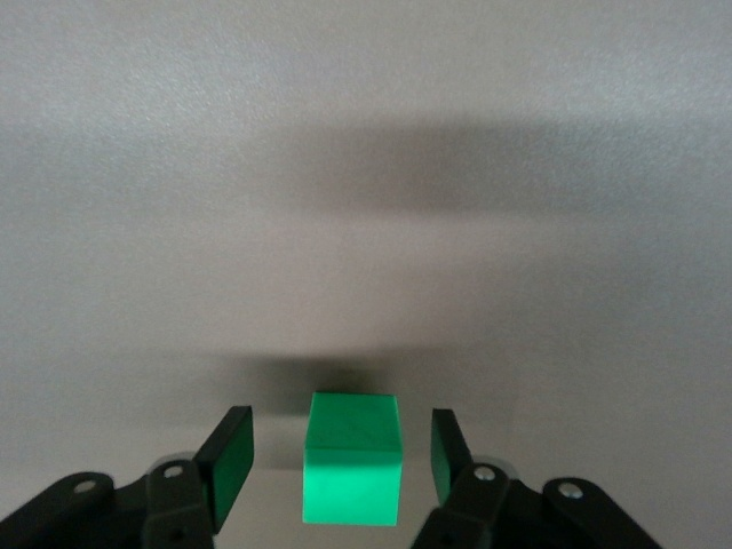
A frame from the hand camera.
Input: How long is the green cube near (352,458), as best you can tell? Report lengths in millimeters.
Output: 46mm
Input: What's the green cube near (352,458)'s width? Report lengths in millimeters.
Output: 32mm
